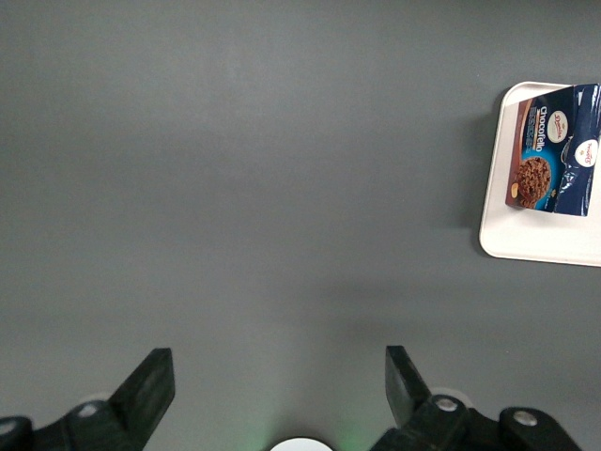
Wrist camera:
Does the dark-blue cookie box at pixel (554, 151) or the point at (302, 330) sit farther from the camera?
The point at (302, 330)
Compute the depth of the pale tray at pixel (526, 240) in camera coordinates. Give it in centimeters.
About 54.6 centimetres
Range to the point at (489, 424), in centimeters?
About 10.2 centimetres
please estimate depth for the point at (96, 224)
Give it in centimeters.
About 55.4 centimetres
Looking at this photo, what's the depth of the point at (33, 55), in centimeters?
About 49.7 centimetres
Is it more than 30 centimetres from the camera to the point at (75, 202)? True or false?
True
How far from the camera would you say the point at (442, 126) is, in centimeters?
About 50.7 centimetres
